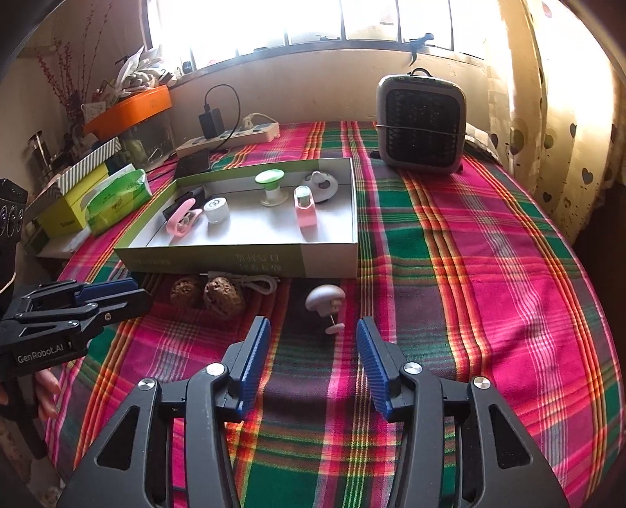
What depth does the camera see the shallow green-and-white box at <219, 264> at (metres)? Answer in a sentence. The distance from the camera to the shallow green-and-white box at <219, 264> is 0.181 metres.
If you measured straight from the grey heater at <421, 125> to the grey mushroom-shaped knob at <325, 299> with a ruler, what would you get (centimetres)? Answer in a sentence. The grey mushroom-shaped knob at <325, 299> lies at a distance from the grey heater at <421, 125> of about 24.8 centimetres.
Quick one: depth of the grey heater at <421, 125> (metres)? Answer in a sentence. The distance from the camera to the grey heater at <421, 125> is 0.239 metres.
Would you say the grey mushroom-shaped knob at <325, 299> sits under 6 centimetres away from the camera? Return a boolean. False
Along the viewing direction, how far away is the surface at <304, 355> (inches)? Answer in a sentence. Measured from the camera, the surface at <304, 355> is 5.6 inches away.
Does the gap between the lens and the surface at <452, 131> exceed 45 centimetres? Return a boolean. False
